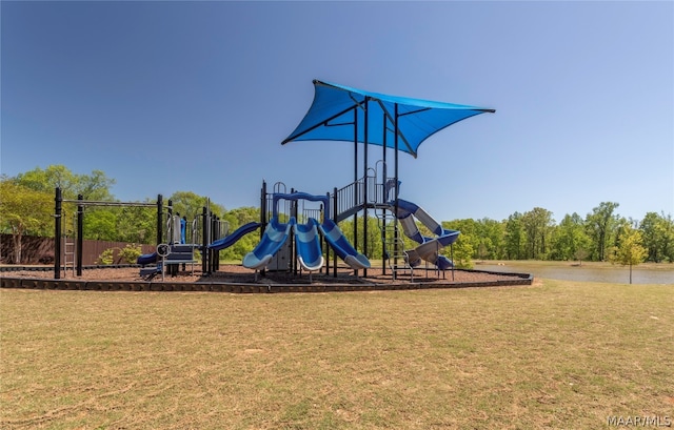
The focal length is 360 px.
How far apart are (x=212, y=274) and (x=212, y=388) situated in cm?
970

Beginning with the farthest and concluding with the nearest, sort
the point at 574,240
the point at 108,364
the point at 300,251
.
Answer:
1. the point at 574,240
2. the point at 300,251
3. the point at 108,364

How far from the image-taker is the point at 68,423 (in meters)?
2.34

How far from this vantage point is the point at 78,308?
6129 mm

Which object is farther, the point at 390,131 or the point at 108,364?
the point at 390,131

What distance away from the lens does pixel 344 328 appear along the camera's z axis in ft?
16.3

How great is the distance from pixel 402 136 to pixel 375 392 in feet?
45.2

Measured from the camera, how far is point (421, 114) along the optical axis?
13578 millimetres

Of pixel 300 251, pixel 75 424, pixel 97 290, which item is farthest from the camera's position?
pixel 300 251

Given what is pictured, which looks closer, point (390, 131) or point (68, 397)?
point (68, 397)

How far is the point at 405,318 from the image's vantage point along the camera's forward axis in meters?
5.75

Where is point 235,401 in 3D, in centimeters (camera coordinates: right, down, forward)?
(-76, 140, 268)

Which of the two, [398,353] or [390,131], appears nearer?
[398,353]

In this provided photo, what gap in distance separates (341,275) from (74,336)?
29.6 feet

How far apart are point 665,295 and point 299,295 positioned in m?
9.14

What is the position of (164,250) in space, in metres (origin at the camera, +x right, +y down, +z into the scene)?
(-4.86, 1.01, 10.04)

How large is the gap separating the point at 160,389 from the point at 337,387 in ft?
4.69

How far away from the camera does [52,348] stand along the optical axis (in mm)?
3910

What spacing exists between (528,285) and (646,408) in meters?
8.67

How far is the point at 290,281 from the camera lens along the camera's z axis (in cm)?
1066

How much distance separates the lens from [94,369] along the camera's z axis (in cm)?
330

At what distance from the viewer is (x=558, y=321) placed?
223 inches

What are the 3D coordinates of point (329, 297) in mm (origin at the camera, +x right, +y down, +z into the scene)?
(-175, 1821, 7891)
